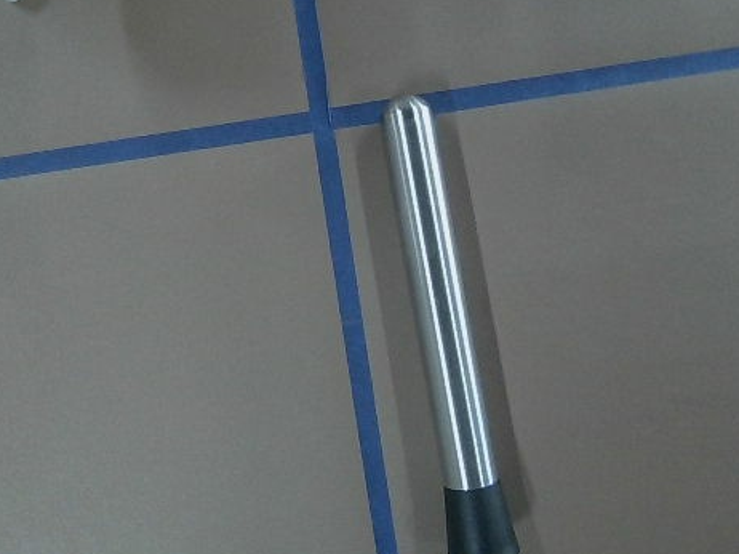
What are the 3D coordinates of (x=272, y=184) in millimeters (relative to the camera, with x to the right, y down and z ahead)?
(-45, -42, 341)

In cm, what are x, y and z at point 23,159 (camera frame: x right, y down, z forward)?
(-15.8, -5.4, 33.6)

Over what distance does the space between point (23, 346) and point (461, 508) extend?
214 millimetres

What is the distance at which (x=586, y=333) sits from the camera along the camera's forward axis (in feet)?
1.148

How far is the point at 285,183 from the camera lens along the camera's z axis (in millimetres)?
341

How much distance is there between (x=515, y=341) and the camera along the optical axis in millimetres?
349

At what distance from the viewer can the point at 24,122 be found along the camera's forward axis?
1.100ft

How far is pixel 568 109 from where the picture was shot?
344 mm

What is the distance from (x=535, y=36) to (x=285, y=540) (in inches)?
10.27

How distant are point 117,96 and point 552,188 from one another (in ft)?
0.668

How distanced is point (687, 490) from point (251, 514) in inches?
8.10

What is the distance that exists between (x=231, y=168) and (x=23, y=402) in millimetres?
146

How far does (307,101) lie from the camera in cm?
33.9

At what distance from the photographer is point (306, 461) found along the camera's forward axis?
349mm

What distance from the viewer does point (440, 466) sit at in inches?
13.82

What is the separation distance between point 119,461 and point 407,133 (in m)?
0.201

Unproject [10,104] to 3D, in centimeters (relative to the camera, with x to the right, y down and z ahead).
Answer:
(-16.4, -7.8, 33.5)

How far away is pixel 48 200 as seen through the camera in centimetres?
33.8
